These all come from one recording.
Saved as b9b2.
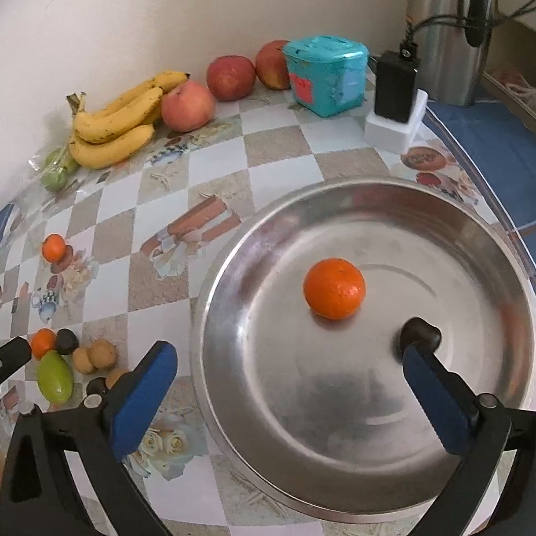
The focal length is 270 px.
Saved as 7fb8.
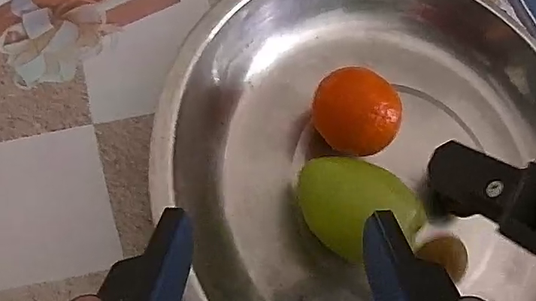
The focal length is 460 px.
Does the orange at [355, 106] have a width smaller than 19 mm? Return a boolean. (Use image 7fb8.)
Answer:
false
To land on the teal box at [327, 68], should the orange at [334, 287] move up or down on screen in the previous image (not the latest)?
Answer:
up
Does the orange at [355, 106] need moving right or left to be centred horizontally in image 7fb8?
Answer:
left
